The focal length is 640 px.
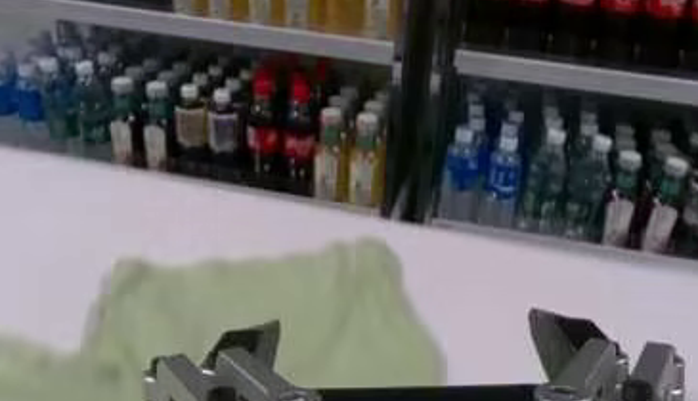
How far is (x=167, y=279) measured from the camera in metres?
0.368

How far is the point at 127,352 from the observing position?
1.054 ft

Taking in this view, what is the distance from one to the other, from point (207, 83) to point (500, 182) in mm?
626

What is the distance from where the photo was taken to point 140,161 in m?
1.360

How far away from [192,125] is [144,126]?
125 millimetres

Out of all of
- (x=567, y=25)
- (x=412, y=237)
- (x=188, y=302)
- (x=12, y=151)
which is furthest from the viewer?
(x=567, y=25)

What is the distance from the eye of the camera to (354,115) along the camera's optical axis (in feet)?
4.175

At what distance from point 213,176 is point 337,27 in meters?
0.398

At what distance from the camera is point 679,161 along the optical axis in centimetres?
108.1

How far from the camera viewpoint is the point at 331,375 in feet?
1.038

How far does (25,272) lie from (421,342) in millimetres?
227

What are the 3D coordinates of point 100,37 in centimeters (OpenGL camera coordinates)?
(-57.1, 37.7, -149.9)

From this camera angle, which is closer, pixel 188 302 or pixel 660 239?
pixel 188 302

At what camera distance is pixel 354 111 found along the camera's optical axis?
1.278 metres

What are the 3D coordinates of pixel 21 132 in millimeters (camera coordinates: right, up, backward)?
(-690, 144, -1388)

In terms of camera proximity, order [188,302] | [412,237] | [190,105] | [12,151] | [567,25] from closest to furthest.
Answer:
[188,302]
[412,237]
[12,151]
[567,25]
[190,105]

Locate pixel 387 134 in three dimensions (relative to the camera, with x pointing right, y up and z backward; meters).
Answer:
(0.068, 0.115, -1.106)

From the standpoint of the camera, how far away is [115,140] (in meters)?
1.346

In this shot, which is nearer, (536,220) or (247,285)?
(247,285)

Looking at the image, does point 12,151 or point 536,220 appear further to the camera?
point 536,220

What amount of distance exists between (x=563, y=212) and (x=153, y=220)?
923 mm

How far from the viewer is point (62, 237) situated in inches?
15.84

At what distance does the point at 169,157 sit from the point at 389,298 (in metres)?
1.060
